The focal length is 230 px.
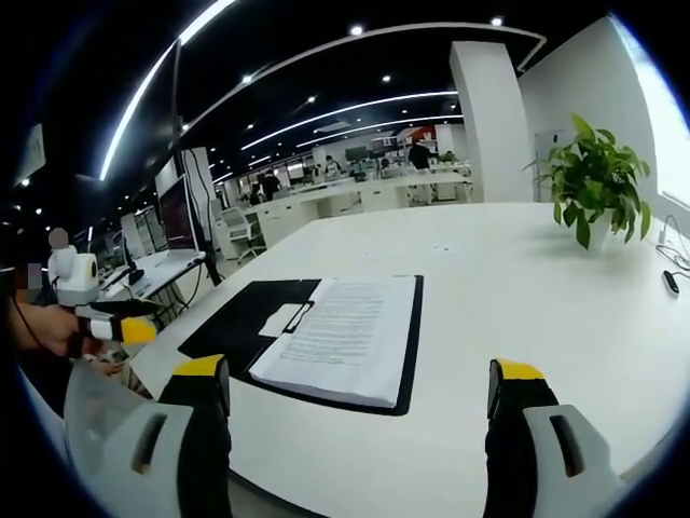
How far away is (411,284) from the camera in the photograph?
17.65 inches

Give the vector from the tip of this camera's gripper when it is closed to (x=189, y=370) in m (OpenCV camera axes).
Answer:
(-0.079, -0.013, -0.051)

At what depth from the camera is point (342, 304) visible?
424mm

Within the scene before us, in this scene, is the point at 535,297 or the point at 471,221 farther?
the point at 471,221

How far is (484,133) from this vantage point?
2024 mm

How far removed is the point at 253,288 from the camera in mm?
597

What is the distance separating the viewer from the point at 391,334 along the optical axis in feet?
1.061

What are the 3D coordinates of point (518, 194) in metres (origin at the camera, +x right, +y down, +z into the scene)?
(2.046, -0.862, 2.212)

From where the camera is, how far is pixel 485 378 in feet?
0.714

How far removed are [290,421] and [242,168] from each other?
21.061ft

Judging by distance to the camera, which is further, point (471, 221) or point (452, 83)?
point (452, 83)

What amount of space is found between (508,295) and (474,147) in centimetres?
275.6

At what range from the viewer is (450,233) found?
68.5 cm

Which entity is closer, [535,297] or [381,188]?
[535,297]

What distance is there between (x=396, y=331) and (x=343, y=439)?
0.177 metres

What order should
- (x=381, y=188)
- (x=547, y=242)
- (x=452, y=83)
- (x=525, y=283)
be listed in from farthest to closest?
(x=452, y=83) → (x=381, y=188) → (x=547, y=242) → (x=525, y=283)

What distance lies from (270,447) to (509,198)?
10.102 feet

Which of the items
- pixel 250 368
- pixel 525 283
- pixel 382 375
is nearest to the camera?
pixel 382 375

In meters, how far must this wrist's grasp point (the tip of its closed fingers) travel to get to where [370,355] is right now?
0.177

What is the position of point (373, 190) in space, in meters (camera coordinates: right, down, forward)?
(0.214, -0.817, 2.444)

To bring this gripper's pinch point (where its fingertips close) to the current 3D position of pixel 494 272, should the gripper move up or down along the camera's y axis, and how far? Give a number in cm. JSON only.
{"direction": "up", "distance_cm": 4.3}

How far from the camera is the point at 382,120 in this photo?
5.398 metres

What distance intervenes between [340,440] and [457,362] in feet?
0.575

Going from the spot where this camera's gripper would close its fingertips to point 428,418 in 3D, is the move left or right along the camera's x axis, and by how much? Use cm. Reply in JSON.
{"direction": "right", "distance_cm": 7.6}

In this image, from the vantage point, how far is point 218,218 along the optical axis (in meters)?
3.215

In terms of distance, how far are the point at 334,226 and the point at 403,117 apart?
19.755 ft

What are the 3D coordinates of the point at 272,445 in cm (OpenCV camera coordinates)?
(-9.5, 20.9, 18.7)
